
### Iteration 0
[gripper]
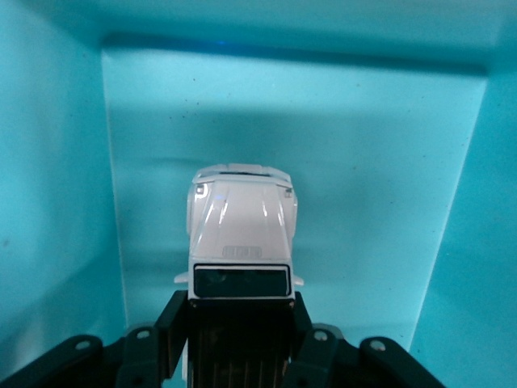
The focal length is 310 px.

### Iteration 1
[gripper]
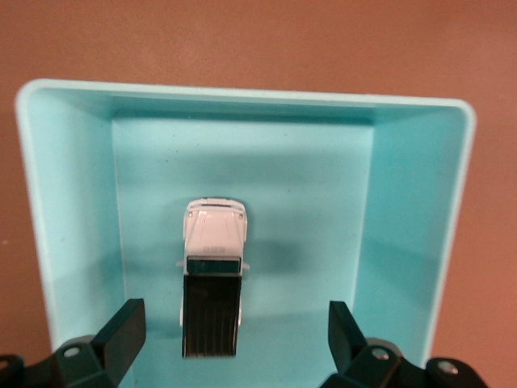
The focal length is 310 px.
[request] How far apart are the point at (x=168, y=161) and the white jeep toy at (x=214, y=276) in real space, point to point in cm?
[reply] Approximately 10.0 cm.
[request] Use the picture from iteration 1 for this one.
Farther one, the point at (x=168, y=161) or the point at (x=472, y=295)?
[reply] It would be the point at (x=472, y=295).
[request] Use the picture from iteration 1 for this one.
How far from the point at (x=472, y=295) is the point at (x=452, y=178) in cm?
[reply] Around 21.4 cm.
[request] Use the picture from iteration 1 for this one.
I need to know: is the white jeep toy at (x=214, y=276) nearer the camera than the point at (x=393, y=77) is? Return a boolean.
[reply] true
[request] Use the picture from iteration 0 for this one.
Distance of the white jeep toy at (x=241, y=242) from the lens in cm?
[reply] Depth: 13.4 cm.
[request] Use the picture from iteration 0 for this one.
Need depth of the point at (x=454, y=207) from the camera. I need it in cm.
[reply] Approximately 20.8 cm.
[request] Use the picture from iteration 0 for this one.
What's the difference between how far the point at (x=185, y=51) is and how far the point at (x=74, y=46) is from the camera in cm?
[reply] The point at (x=185, y=51) is 2.6 cm farther back.
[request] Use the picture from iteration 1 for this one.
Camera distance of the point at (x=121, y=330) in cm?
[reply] Somewhere near 12.4 cm.
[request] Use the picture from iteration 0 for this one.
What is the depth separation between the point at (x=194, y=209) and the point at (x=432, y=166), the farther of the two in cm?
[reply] The point at (x=432, y=166) sits 6.7 cm further back.
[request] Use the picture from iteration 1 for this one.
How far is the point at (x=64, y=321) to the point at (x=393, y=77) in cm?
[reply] Approximately 29.9 cm.
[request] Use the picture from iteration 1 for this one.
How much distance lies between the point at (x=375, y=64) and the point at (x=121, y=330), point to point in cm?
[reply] Straight line: 26.2 cm.
